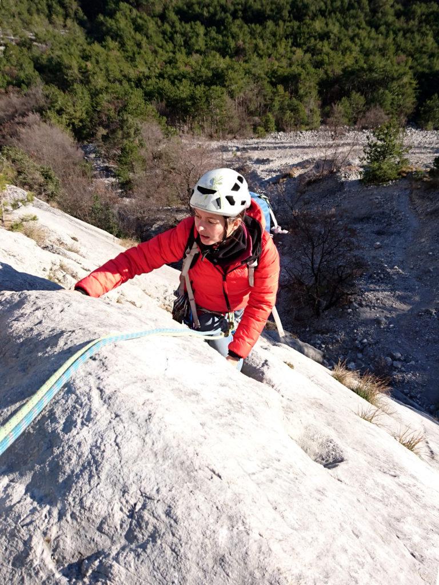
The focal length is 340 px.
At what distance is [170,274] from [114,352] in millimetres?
7633

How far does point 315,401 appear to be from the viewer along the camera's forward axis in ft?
11.1

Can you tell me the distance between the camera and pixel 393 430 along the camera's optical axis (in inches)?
162

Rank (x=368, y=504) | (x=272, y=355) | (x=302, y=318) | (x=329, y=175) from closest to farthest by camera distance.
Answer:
(x=368, y=504) < (x=272, y=355) < (x=302, y=318) < (x=329, y=175)

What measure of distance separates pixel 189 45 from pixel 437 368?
50372 mm

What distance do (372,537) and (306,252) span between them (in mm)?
16006

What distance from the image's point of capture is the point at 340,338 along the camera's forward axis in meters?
12.3

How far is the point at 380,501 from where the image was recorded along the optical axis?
6.79 ft

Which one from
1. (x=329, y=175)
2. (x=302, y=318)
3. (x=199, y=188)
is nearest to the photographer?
(x=199, y=188)

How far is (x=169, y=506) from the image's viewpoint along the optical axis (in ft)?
4.35

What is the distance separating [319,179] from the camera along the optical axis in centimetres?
2178

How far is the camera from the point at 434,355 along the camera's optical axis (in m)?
10.7

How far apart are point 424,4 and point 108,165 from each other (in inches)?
1939

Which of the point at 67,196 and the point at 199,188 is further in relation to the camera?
the point at 67,196

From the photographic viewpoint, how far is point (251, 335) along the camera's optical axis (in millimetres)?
2695

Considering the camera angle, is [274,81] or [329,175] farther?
[274,81]

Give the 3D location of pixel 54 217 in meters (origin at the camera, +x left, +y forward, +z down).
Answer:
(4.20, 8.57, -1.90)

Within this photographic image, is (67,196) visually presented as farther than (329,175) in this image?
No

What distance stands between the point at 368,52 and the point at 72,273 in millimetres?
49388

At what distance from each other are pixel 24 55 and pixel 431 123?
43.5 m

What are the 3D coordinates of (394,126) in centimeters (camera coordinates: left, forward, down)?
(-923, 1772, -875)

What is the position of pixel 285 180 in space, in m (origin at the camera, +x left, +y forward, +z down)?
(-4.56, 23.22, -7.75)

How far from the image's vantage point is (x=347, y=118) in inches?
1307
